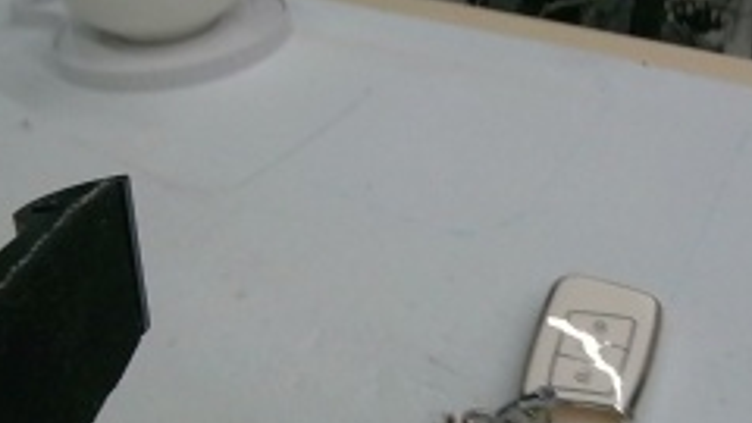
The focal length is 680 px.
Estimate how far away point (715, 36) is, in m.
1.885
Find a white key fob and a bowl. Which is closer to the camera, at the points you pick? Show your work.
White key fob: pixel (593, 352), depth ≈ 22.3 cm
Bowl: pixel (155, 1), depth ≈ 42.9 cm
Comparison: 22.3 < 42.9
Closer: white key fob
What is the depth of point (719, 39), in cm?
187.0
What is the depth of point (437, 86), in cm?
41.5
